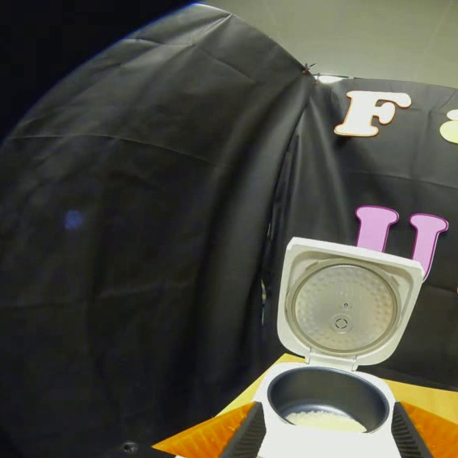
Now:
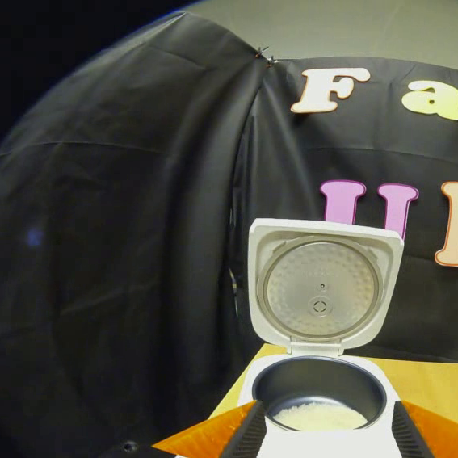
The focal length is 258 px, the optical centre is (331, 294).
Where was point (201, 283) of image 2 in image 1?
[233, 289]
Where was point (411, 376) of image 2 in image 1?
[419, 398]
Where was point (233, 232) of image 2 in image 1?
[270, 244]
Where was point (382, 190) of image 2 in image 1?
[414, 219]
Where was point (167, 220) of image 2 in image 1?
[209, 226]
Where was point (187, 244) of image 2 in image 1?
[225, 251]
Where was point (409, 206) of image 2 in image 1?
[438, 237]
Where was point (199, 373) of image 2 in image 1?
[217, 373]
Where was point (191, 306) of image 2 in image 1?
[220, 309]
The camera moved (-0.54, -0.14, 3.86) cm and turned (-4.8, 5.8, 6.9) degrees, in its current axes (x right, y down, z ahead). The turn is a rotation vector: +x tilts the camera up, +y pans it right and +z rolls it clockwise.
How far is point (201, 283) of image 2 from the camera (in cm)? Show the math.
Match in image 1: (233, 289)
Lens distortion: too large to triangulate
Depth: about 68.8 cm
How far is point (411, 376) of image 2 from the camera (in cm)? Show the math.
Match in image 1: (419, 398)
Lens distortion: too large to triangulate
Depth: about 65.7 cm
